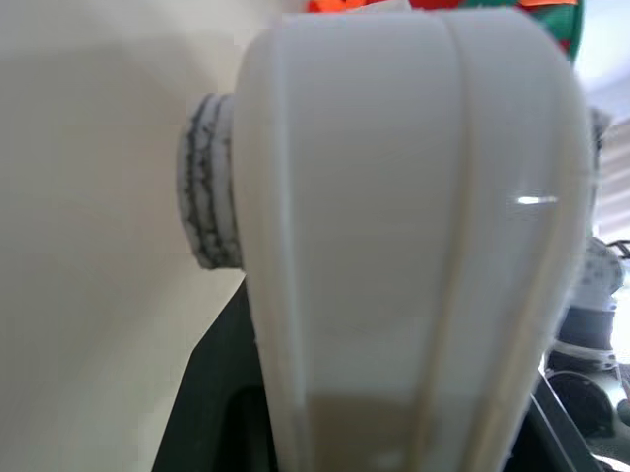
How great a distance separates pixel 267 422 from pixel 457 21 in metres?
0.07

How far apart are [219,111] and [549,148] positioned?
0.05 meters

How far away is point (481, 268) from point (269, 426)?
4.1 centimetres

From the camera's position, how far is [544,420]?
6.5cm

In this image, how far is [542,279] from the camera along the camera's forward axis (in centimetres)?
5.8

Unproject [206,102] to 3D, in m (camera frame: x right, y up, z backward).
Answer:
(-0.017, 0.022, -0.063)

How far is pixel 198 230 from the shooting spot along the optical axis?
6.2cm

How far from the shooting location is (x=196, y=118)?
6.1 cm

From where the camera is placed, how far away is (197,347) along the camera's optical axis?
0.07m

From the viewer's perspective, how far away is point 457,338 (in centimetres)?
6.0

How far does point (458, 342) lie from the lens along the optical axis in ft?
0.20

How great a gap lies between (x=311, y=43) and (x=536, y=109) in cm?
3.3

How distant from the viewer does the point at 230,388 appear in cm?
6.1

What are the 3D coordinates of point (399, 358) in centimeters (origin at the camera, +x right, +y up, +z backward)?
(1.3, -1.9, -6.0)

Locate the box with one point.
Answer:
[414, 238]
